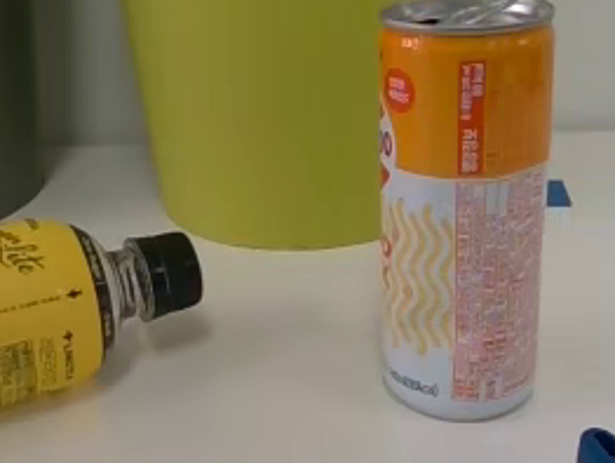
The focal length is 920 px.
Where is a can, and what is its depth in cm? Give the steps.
Location: (463, 106)
Opposite edges: (383, 206), (543, 206)
Apparent size = 543 - 383 = 160 px
Actual size ~ 4.9 cm
Depth = focal length * actual size / apparent size = 920 * 4.9 / 160 = 28.2 cm
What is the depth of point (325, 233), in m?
0.449
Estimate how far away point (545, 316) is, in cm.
37.5
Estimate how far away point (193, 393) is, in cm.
33.9
